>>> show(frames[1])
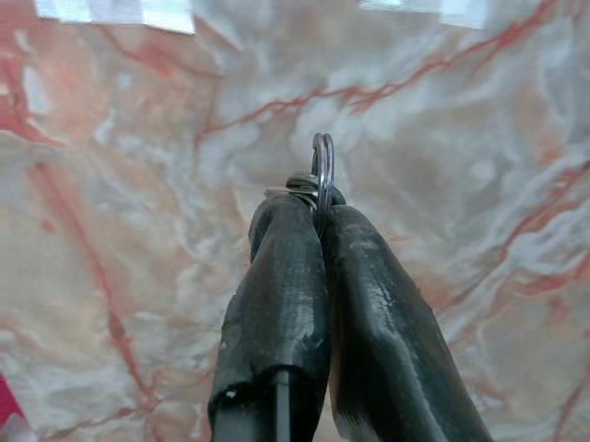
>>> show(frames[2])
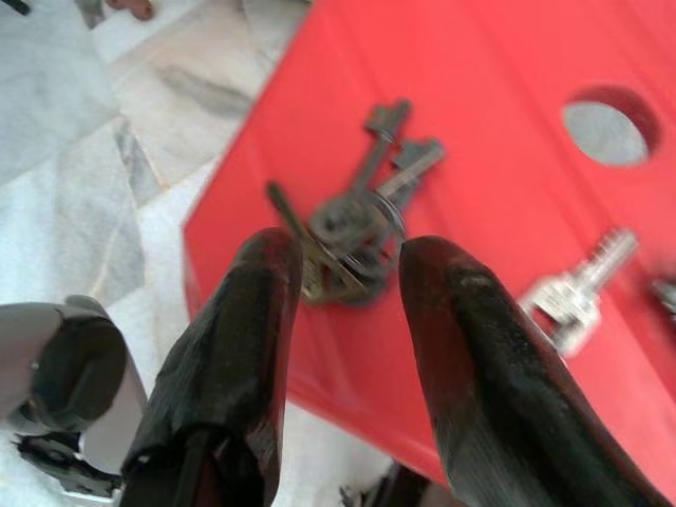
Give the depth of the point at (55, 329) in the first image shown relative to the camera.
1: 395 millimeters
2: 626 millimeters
1
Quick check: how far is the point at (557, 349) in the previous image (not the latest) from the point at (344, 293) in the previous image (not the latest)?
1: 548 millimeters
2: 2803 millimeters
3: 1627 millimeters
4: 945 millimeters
1
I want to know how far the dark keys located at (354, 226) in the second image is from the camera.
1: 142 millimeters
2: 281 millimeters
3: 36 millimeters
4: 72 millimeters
1
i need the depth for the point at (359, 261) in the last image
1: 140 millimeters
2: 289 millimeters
1
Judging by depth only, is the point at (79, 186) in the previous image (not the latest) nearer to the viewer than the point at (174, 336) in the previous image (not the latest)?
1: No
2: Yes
2
